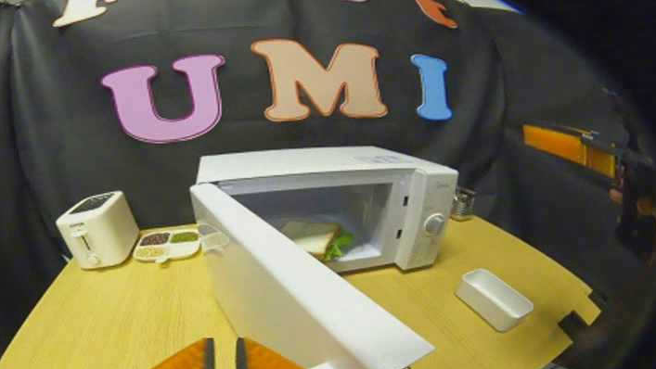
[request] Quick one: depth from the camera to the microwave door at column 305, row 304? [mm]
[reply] Roughly 144 millimetres
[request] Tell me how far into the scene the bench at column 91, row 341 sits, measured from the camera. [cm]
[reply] Roughly 27.2 centimetres
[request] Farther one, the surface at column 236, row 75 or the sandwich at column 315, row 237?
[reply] The surface at column 236, row 75
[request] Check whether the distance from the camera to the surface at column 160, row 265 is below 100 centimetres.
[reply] Yep
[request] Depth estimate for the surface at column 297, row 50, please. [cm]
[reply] Roughly 65.5 centimetres
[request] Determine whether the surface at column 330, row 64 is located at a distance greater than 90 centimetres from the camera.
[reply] Nope
